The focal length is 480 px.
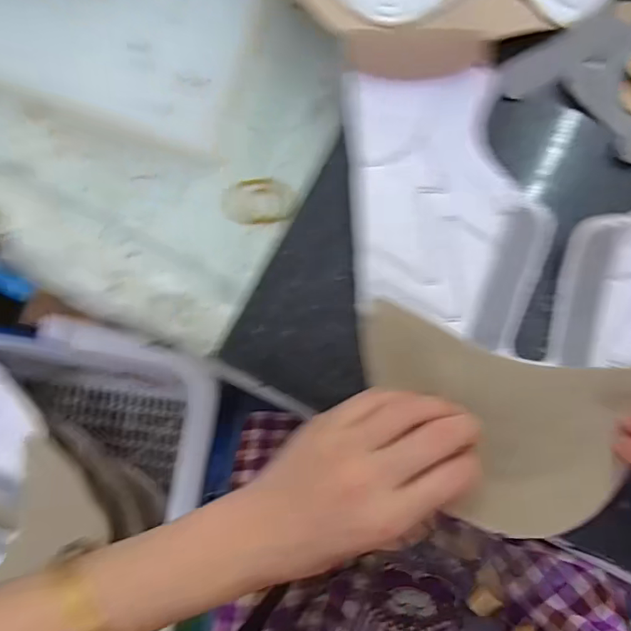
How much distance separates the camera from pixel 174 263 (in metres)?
0.300

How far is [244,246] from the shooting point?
298mm

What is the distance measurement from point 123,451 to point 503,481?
0.441 m

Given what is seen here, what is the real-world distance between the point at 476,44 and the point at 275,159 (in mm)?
126

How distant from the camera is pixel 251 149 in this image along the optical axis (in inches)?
12.13

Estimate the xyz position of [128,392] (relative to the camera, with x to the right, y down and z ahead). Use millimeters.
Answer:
(-197, 89, 563)

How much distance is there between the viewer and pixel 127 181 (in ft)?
1.012

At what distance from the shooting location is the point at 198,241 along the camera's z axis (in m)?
0.301

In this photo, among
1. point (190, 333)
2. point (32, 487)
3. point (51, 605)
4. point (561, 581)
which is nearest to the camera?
point (51, 605)

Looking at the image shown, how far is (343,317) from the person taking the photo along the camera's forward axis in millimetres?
265

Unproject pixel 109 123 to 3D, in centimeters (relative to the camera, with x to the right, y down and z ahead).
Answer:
(-10.7, -10.1, 30.6)

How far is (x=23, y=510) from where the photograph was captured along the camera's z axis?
0.486 metres

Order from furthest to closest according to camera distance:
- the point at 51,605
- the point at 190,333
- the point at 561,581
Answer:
the point at 561,581
the point at 190,333
the point at 51,605

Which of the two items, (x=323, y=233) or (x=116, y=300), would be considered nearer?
(x=323, y=233)

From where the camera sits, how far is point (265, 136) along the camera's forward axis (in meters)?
0.311

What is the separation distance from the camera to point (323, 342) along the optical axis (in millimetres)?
267

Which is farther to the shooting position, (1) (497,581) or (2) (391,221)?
(1) (497,581)

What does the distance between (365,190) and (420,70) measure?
66mm

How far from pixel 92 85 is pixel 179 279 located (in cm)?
10.8

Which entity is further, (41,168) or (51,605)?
(41,168)

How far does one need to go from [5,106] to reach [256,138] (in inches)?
5.06

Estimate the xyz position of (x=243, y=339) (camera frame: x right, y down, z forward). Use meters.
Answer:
(-0.036, 0.015, 0.275)
